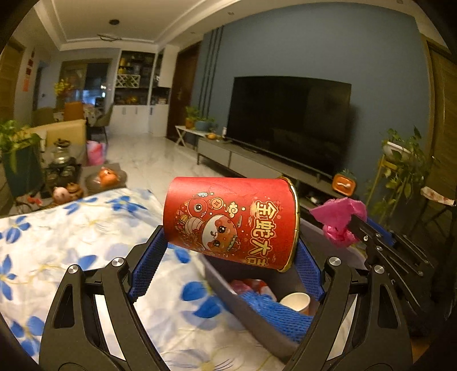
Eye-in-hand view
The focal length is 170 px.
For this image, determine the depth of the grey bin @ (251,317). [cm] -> Depth: 15.1 cm.
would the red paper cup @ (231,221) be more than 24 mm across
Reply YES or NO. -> YES
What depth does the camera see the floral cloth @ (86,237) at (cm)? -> Its depth is about 20.2 cm.
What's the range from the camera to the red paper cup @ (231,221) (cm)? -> It's roughly 8.9 cm from the lens.
